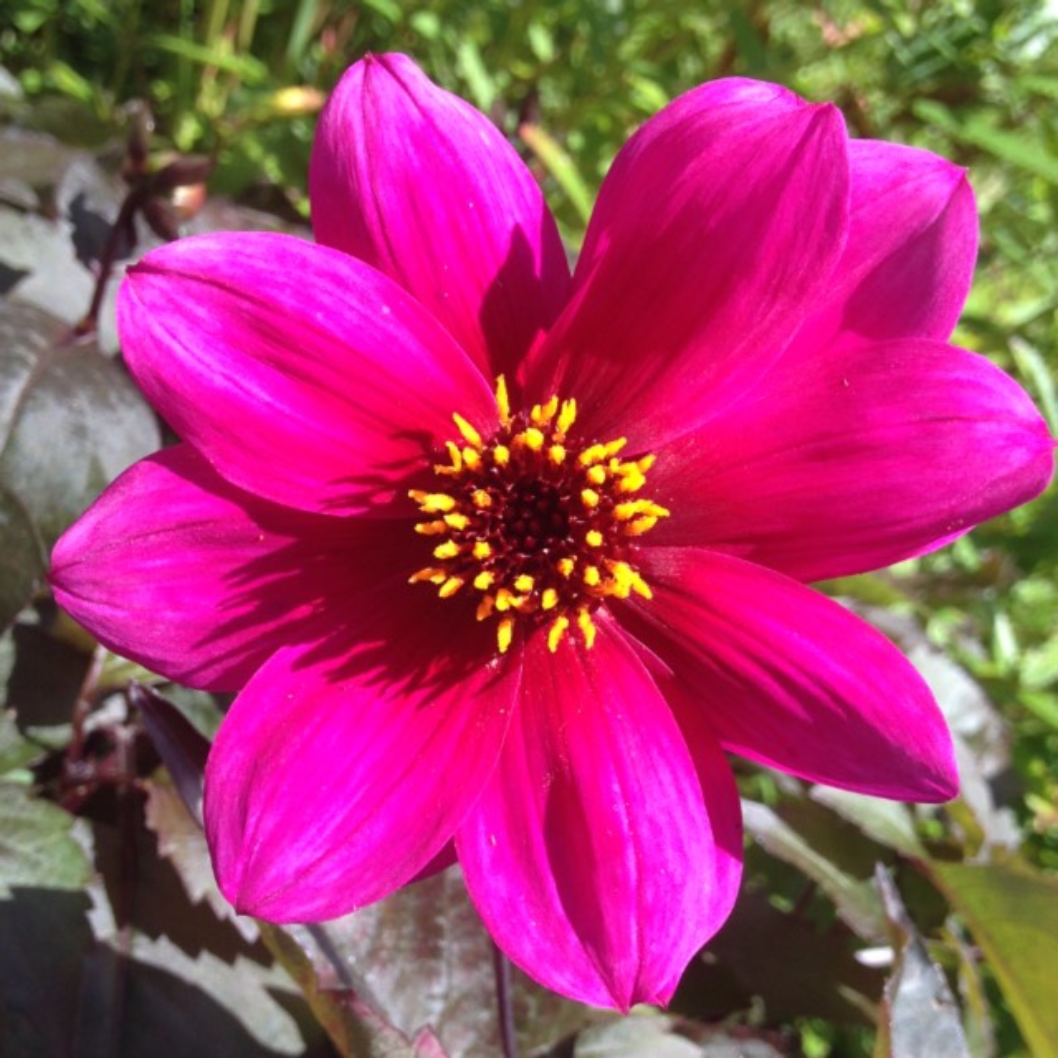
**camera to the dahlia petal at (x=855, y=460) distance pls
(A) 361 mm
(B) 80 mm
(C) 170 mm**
(C)

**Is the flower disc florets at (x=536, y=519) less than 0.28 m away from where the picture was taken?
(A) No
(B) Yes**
(B)

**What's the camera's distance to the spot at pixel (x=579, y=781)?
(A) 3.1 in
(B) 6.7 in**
(B)

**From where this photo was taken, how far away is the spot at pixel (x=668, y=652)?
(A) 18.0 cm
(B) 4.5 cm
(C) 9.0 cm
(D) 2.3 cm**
(A)

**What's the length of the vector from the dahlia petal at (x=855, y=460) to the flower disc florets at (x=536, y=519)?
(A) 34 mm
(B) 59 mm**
(A)

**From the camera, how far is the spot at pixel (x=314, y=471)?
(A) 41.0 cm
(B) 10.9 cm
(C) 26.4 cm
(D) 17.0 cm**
(D)

